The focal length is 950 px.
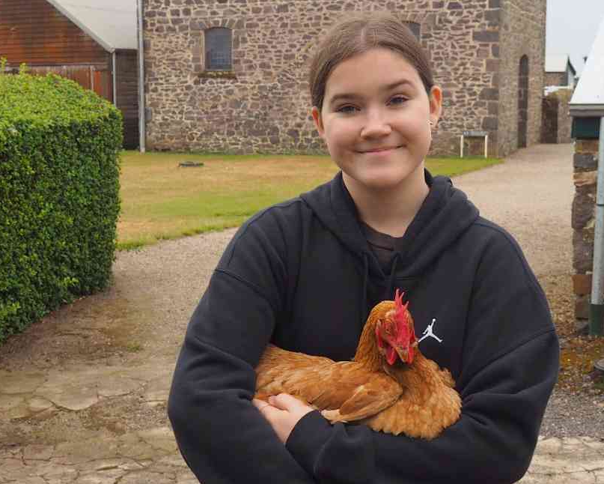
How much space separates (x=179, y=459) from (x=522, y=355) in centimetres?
400

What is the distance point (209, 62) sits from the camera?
24097mm

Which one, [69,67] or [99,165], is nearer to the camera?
[99,165]

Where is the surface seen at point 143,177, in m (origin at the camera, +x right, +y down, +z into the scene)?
(-3.21, -1.30, 19.57)

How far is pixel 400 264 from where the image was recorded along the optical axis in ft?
6.33

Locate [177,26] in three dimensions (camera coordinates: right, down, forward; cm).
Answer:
(-308, -535, 2396)

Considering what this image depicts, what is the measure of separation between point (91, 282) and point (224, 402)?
796 centimetres

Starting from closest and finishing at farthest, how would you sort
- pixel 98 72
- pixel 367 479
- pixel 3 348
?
1. pixel 367 479
2. pixel 3 348
3. pixel 98 72

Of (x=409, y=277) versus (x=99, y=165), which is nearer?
(x=409, y=277)

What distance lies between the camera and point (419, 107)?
1.92 m

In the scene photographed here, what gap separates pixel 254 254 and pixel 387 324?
1.06 feet

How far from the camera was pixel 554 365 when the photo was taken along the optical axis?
6.06 ft

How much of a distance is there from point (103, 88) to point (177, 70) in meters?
2.75

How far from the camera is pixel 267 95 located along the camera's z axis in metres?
23.6

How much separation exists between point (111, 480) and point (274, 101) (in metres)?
19.0

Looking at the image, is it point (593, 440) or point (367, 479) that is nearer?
point (367, 479)

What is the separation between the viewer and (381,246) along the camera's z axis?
1981 millimetres

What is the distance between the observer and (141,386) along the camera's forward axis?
6873 millimetres

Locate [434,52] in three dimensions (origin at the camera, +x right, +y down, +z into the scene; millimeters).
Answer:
(3047, -4364, 21750)

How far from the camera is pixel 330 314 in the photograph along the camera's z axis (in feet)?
6.32

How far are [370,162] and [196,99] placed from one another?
898 inches

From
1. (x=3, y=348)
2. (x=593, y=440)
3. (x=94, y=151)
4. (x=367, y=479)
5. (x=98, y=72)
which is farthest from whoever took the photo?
(x=98, y=72)

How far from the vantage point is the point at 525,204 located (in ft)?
49.0
